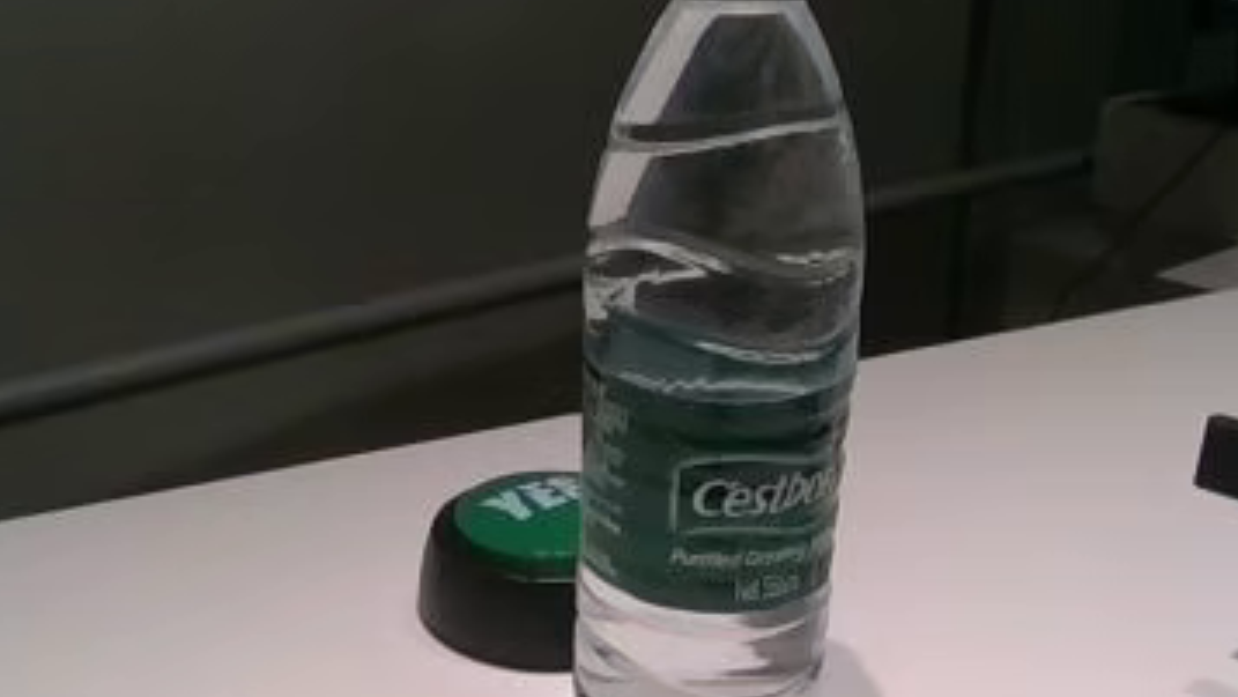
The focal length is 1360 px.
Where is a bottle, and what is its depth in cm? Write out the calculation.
Location: (719, 369)
Opposite edges: (585, 347), (859, 355)
Apparent size = sqrt((859 - 585)^2 + (355 - 347)^2) = 274 px
Physical size ≈ 6.2 cm
Depth = focal length * physical size / apparent size = 1360 * 6.2 / 274 = 30.8 cm
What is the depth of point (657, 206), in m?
0.29
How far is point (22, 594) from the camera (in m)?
0.46
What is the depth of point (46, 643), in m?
0.43
